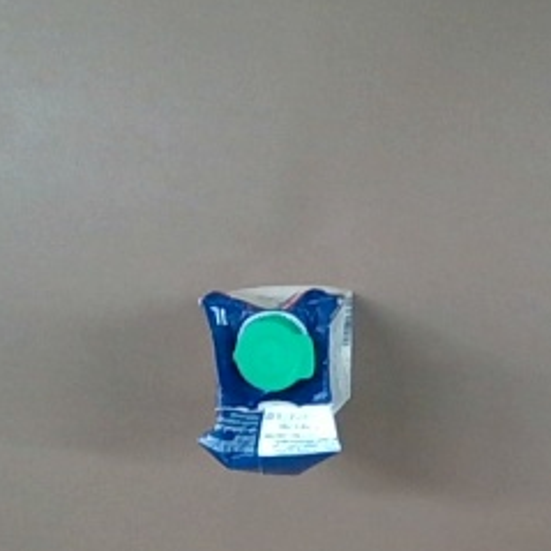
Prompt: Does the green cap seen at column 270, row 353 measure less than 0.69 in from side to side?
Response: No.

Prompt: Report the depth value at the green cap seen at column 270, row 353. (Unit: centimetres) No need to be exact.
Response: Close to 38 cm.

